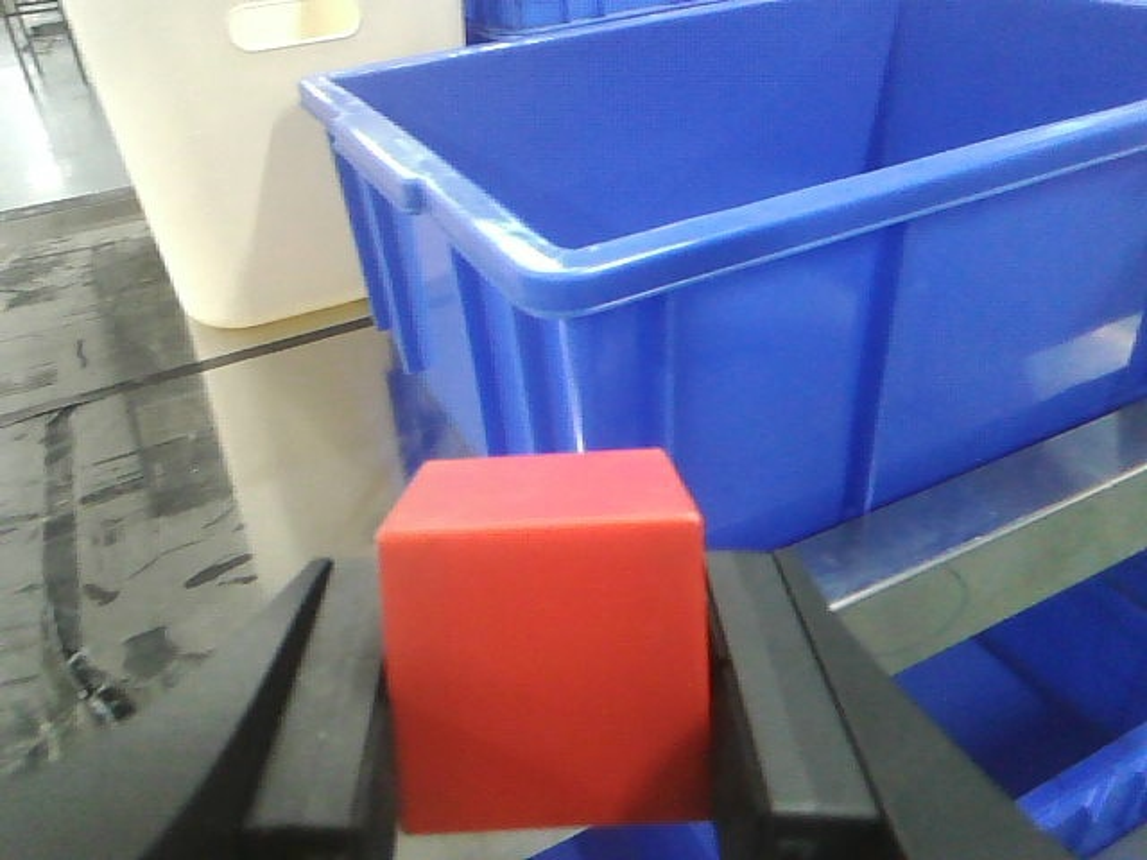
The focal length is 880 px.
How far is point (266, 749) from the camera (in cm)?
7.8
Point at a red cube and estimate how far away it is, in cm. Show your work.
Position in the image: (547, 631)
Edges: (386, 650), (706, 632)
Span in the image = sqrt((706 - 386)**2 + (650 - 632)**2) = 321 px
Actual span ~ 3.3 cm
Depth = focal length * actual span / span in the image = 880 * 3.3 / 321 = 9.0 cm
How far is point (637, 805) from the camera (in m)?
0.100
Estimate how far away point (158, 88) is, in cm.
52.1
